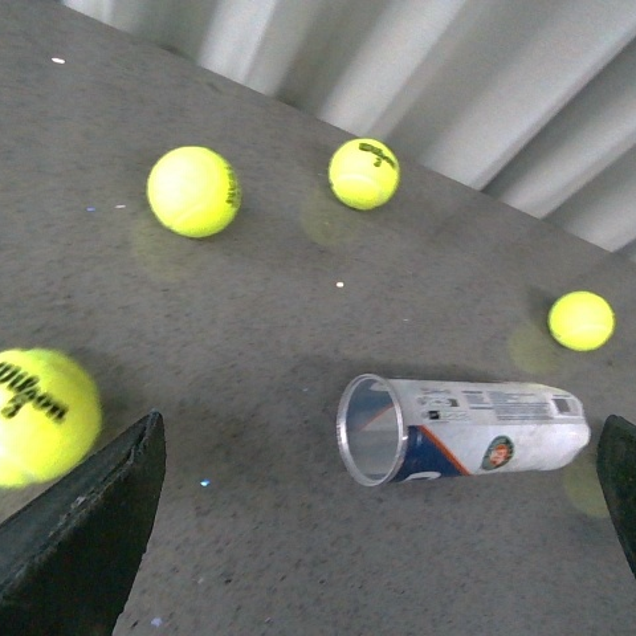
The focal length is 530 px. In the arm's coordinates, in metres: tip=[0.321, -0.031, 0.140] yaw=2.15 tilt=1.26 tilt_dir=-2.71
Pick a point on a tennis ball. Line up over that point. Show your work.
Tennis ball: pixel (24, 411)
Going straight down, the gripper lands: below the image
Offset right in the image ≈ -0.077 m
Offset up in the image ≈ 0.072 m
Image right, in the arm's axes = (cos(yaw), sin(yaw)) = (cos(2.15), sin(2.15)) = (-0.547, 0.837)
Image up, in the arm's axes = (-sin(yaw), cos(yaw)) = (-0.837, -0.547)
Move = offset right × image right + offset up × image up = -0.077 × (-0.547, 0.837) + 0.072 × (-0.837, -0.547) = (-0.018, -0.104) m
Goal = tip + move = (0.321, -0.031) + (-0.018, -0.104) = (0.303, -0.135) m
Length of the move = √((-0.018)² + (-0.104)²) = 0.106 m
Already lined up (within 0.02 m)? 0.106 ≥ 0.02, so no
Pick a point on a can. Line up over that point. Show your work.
Can: pixel (403, 429)
Going straight down, the gripper lands: below the image
Offset right in the image ≈ 0.127 m
Offset up in the image ≈ 0.116 m
Image right, in the arm's axes = (cos(yaw), sin(yaw)) = (cos(2.15), sin(2.15)) = (-0.547, 0.837)
Image up, in the arm's axes = (-sin(yaw), cos(yaw)) = (-0.837, -0.547)
Move = offset right × image right + offset up × image up = 0.127 × (-0.547, 0.837) + 0.116 × (-0.837, -0.547) = (-0.167, 0.043) m
Goal = tip + move = (0.321, -0.031) + (-0.167, 0.043) = (0.154, 0.012) m
Length of the move = √((-0.167)² + 0.043²) = 0.172 m
Already lined up (within 0.02 m)? 0.172 ≥ 0.02, so no
